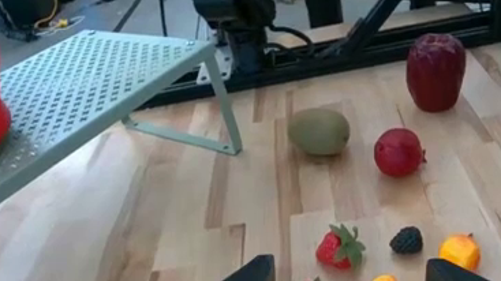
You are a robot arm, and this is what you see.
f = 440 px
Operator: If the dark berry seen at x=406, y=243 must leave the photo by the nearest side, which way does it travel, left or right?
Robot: right
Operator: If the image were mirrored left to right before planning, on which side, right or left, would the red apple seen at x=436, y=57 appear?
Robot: left
